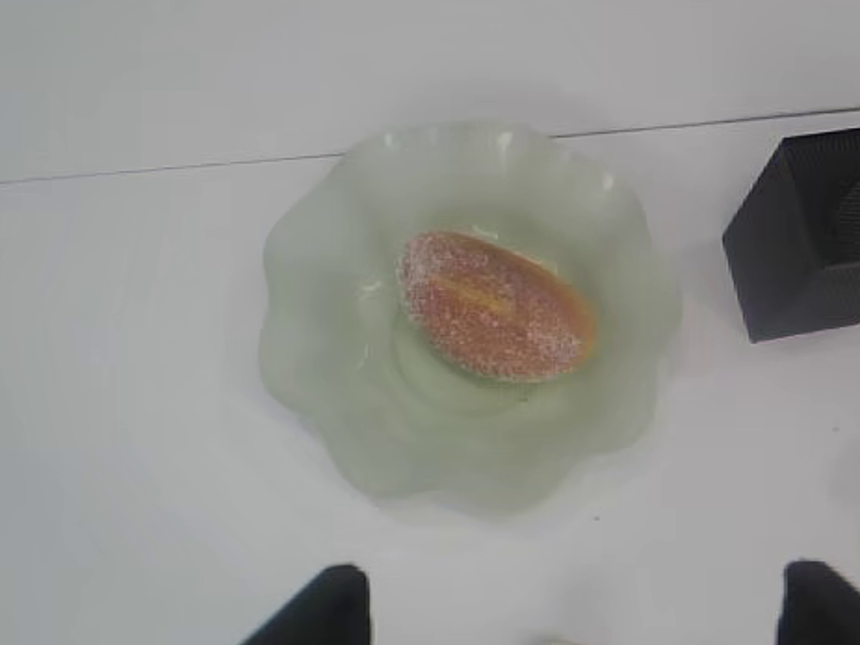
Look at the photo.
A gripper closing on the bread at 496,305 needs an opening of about 0.066m.
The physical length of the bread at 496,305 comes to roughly 0.109m.
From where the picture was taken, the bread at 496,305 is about 0.465m away.
